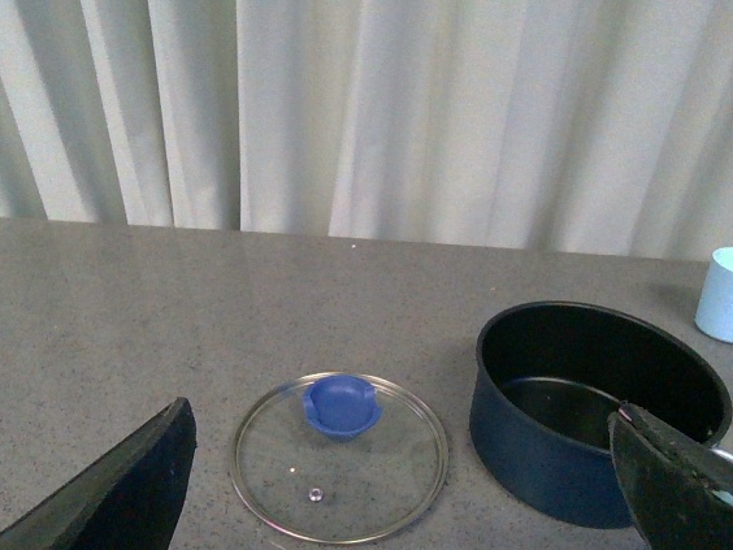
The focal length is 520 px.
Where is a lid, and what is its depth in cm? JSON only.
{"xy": [322, 485], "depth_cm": 38.0}
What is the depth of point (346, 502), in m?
0.37
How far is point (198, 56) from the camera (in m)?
0.63
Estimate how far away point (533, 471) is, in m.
0.34
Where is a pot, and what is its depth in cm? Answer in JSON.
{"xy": [560, 364], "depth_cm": 46.8}
